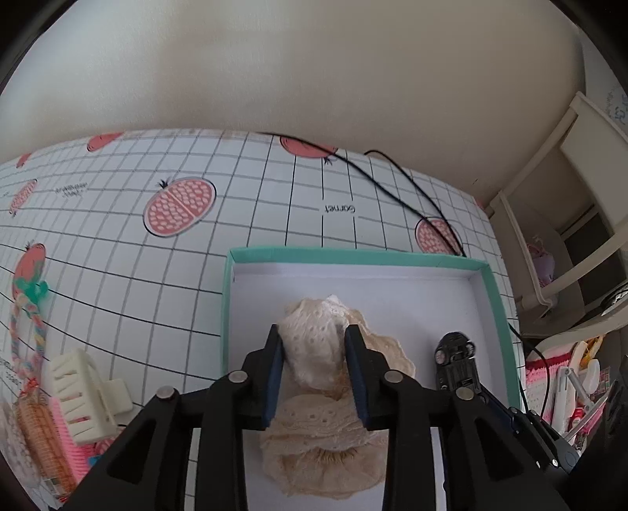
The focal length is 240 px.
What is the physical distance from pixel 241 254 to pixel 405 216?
0.173m

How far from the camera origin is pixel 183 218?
0.581ft

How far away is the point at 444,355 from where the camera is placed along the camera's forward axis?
146 millimetres

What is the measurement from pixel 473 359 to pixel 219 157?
29.3 centimetres

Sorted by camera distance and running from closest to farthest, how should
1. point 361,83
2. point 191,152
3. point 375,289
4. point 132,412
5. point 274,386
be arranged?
point 274,386
point 132,412
point 375,289
point 191,152
point 361,83

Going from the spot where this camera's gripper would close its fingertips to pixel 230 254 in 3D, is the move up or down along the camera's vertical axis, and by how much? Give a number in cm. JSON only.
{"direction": "up", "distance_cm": 4.4}

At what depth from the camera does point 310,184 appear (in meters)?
0.224

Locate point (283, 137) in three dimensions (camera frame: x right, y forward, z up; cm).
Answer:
(-3.4, 25.1, 15.6)

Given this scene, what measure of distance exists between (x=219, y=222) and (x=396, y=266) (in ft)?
0.473

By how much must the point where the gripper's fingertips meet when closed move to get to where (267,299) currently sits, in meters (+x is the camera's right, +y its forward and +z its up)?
(-0.030, 0.029, 0.015)

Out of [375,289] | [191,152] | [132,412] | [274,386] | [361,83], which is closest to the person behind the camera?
[274,386]

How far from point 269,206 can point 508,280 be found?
30.0 centimetres

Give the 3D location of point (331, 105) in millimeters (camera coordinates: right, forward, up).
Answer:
(25, 270, 222)

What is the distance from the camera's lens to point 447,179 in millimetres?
351

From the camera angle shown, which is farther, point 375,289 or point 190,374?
point 375,289

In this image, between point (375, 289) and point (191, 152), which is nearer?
point (375, 289)

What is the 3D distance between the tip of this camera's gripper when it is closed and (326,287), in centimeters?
4.8

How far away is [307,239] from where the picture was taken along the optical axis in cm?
19.4

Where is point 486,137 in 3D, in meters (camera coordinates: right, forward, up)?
(0.272, 0.262, 0.208)

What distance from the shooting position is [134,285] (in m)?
0.143

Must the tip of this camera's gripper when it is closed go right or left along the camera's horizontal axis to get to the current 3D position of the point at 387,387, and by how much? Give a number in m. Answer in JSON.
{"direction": "right", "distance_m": 0.025}

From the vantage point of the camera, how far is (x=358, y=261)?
0.169 meters

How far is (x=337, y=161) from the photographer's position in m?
0.251

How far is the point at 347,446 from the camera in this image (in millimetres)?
86

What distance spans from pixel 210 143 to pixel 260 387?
0.830ft

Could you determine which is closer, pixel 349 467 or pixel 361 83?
pixel 349 467
